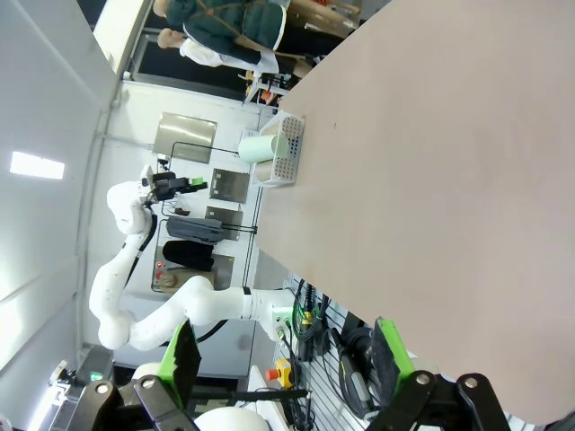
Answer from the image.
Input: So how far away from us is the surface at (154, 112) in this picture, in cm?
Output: Around 386.1cm.
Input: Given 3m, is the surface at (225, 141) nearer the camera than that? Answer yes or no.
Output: No.
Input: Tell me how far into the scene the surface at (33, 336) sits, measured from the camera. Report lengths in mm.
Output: Around 2342mm.
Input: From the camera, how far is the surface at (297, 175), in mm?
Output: Around 889mm.
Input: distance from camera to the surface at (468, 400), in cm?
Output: Around 7.5cm.
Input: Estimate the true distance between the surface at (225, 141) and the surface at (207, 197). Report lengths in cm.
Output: Around 79.1cm.
